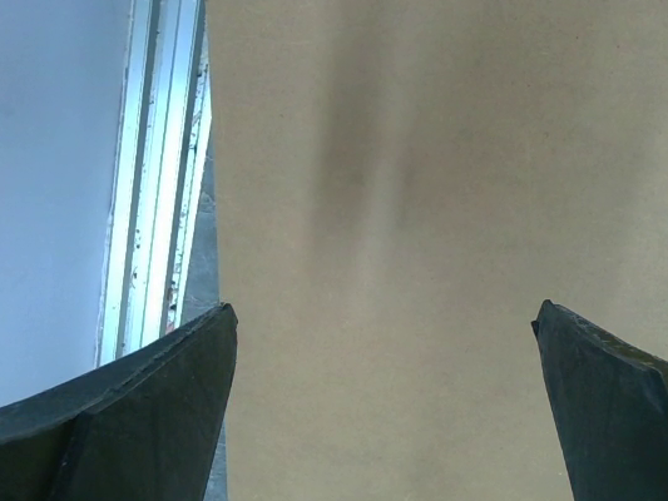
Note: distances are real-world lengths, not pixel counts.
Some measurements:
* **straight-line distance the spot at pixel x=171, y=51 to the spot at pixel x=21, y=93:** 8.4 centimeters
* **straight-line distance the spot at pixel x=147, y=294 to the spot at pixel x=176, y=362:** 23.5 centimeters
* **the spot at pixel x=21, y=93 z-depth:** 24.4 centimeters
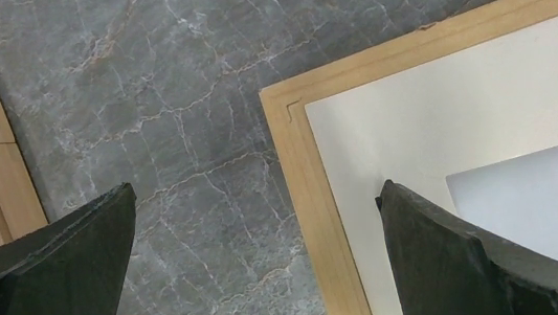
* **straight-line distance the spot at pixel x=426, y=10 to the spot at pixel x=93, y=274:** 13.7 centimeters
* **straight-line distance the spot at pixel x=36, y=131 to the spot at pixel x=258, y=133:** 11.9 centimeters
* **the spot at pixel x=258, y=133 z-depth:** 18.5 centimeters
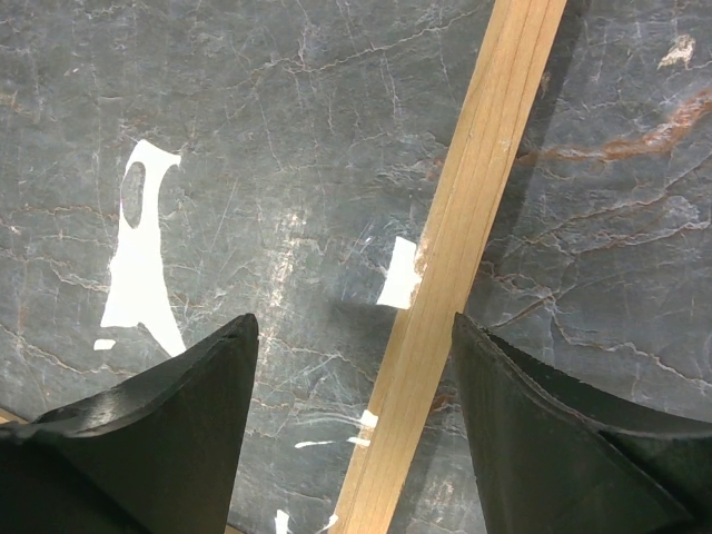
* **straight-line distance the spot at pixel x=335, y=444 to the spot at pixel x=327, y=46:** 14.9 centimeters
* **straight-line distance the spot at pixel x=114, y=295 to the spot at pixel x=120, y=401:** 14.2 centimeters
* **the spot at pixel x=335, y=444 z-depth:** 18.4 centimeters
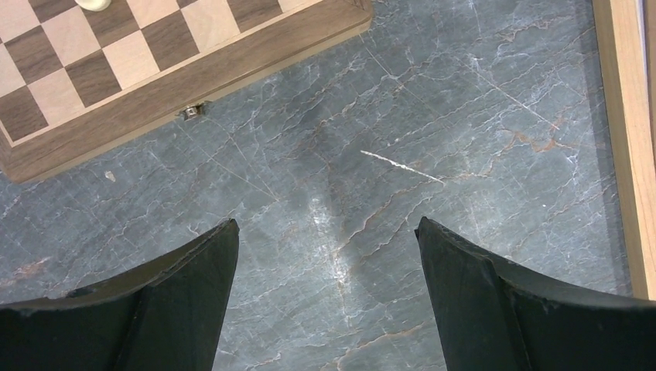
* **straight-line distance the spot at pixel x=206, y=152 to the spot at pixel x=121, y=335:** 20.8 centimeters
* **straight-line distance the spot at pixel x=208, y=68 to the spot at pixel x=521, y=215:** 25.1 centimeters
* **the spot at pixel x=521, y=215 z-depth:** 25.4 centimeters
